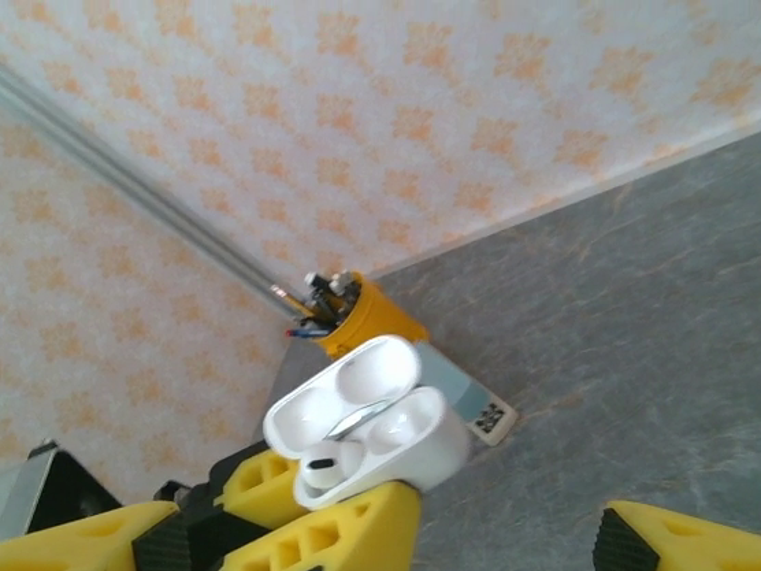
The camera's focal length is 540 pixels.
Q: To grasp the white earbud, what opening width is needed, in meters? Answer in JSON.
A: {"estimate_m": 0.019}
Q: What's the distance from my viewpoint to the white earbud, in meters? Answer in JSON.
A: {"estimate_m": 0.172}
